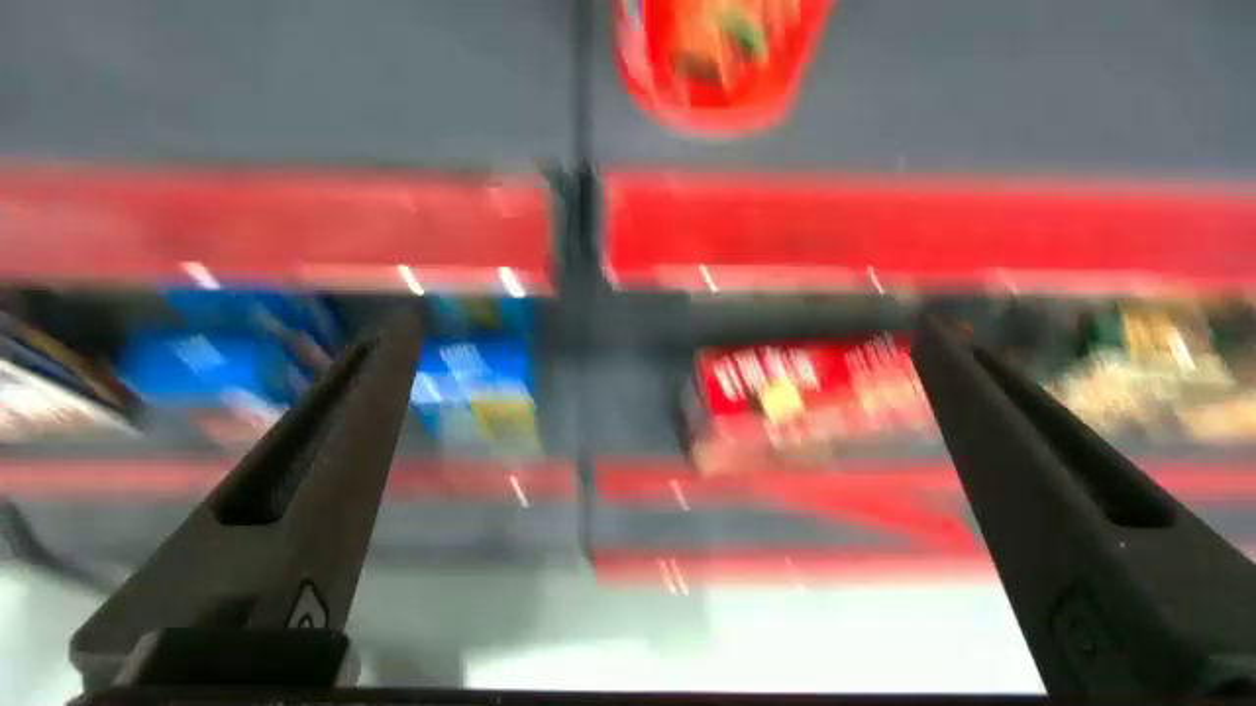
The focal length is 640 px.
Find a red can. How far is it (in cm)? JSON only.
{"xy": [717, 48], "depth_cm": 19.1}
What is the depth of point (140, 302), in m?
0.58
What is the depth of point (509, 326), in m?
0.56
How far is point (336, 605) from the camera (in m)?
0.09
